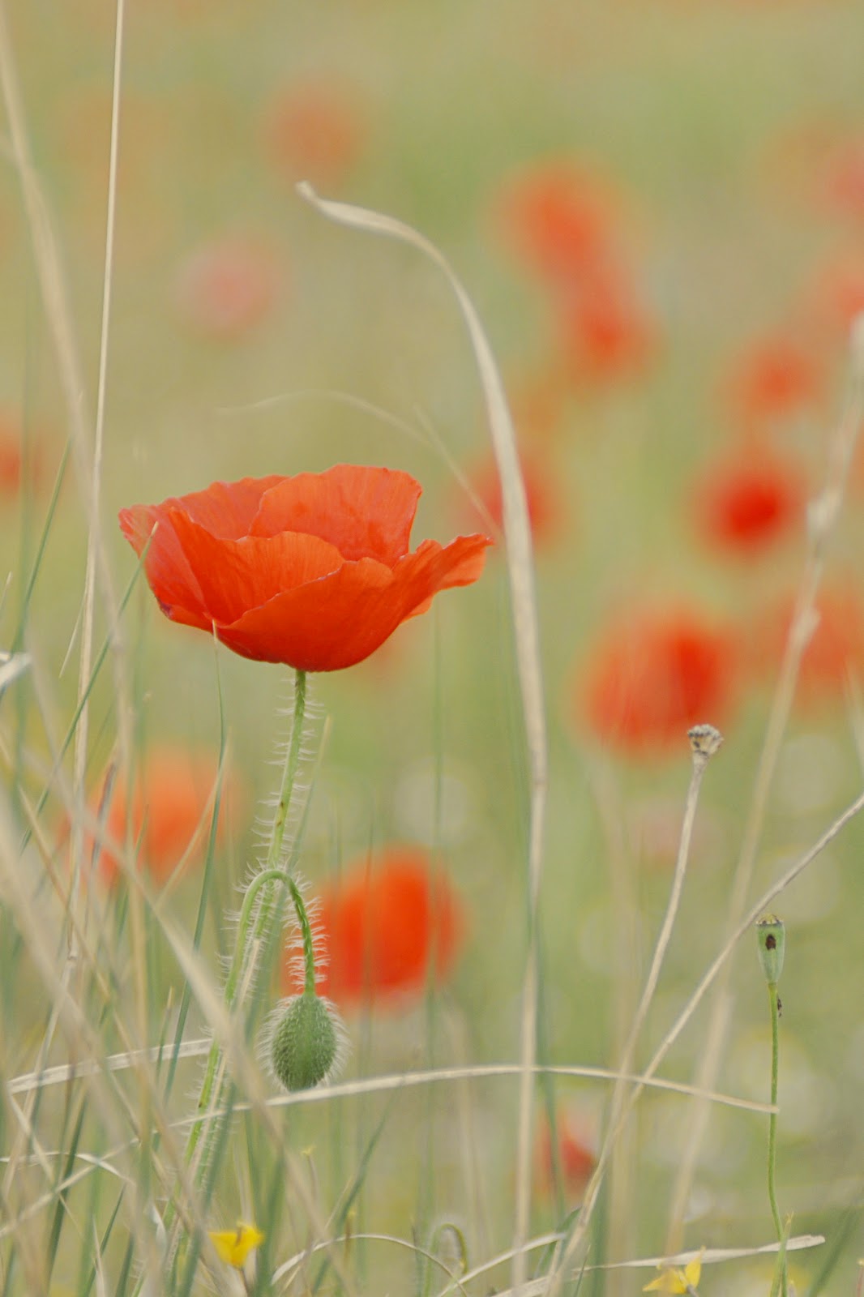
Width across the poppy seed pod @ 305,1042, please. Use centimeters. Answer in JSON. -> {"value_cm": 1.4}
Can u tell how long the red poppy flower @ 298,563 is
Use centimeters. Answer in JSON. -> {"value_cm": 6.7}
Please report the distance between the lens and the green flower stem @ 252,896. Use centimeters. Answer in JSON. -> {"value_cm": 44.9}
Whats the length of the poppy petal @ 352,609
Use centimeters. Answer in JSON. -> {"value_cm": 5.2}
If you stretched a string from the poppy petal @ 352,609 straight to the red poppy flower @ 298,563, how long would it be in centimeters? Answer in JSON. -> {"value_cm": 1.9}
